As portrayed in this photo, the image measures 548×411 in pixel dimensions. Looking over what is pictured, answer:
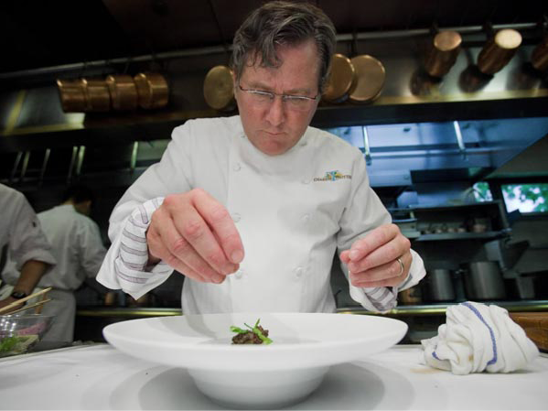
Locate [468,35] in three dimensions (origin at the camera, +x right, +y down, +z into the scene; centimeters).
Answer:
(145, -127, 251)

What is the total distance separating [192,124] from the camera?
129 centimetres

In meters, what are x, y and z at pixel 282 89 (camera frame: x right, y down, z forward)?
(0.02, -0.34, 0.98)

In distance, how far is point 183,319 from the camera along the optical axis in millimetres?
650

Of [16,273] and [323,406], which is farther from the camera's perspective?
[16,273]

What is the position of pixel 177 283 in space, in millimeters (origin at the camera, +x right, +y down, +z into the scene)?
(-935, 749, 3236)

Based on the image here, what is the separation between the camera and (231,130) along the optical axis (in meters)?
1.28

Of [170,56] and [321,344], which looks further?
[170,56]

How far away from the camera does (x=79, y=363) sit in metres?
0.59

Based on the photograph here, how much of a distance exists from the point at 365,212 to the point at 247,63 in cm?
63

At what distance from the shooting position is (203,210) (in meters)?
0.51

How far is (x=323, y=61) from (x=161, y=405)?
38.2 inches

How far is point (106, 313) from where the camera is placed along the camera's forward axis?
8.55 feet

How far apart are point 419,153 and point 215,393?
315 centimetres

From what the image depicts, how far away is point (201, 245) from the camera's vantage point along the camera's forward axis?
0.52 m

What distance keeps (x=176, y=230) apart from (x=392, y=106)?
2.18 metres

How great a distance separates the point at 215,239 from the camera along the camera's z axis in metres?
0.52

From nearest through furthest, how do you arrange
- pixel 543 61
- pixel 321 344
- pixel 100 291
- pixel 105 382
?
pixel 321 344 → pixel 105 382 → pixel 543 61 → pixel 100 291

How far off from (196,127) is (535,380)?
3.89ft

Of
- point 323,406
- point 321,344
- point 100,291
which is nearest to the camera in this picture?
point 321,344

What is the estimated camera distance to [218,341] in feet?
2.06

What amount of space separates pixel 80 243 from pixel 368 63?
2.70 metres

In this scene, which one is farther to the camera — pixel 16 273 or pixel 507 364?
pixel 16 273
